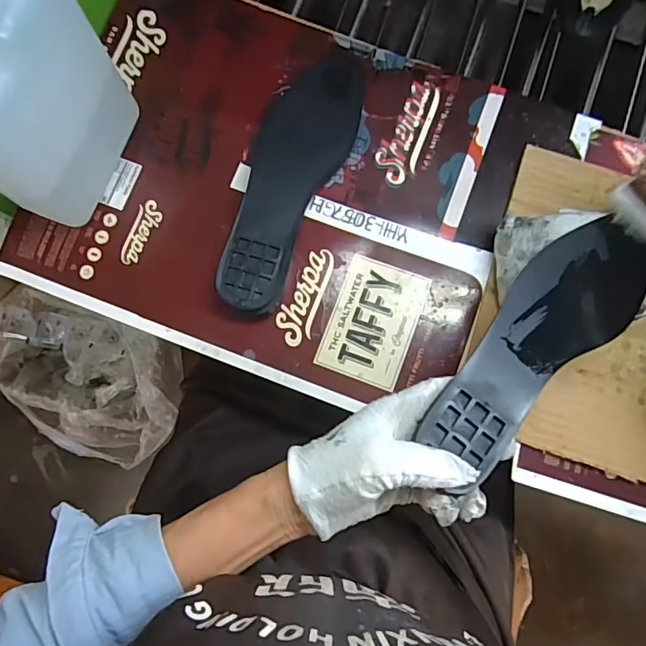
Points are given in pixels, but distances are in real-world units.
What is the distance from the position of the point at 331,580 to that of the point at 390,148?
35.9cm

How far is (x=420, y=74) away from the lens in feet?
1.52

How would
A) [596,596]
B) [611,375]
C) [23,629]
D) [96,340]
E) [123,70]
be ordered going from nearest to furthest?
[23,629] → [611,375] → [123,70] → [96,340] → [596,596]

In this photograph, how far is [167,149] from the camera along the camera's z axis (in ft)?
1.47

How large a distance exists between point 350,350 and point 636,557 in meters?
1.15

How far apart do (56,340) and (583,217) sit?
0.98m

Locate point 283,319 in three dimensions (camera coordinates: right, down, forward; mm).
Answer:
(-35, -3, 427)

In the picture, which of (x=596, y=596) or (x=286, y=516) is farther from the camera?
(x=596, y=596)

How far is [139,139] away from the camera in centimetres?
44.5

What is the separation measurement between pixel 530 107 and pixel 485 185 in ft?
0.30

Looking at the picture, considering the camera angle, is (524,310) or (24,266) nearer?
(524,310)

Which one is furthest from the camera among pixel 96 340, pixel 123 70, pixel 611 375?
pixel 96 340

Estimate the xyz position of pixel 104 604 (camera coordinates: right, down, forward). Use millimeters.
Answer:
(-127, 163, 282)

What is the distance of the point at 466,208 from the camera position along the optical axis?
1.435 ft

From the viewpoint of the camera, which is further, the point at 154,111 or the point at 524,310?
the point at 154,111

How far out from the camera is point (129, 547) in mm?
300

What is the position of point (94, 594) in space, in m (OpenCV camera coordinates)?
(-0.133, 0.158, 0.283)

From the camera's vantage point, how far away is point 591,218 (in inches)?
14.42

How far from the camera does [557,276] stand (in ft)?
1.13

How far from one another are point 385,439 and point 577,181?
0.31 meters

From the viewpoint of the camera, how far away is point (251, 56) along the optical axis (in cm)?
45.9

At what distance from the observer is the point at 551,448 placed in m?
0.40

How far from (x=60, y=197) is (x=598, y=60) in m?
0.53
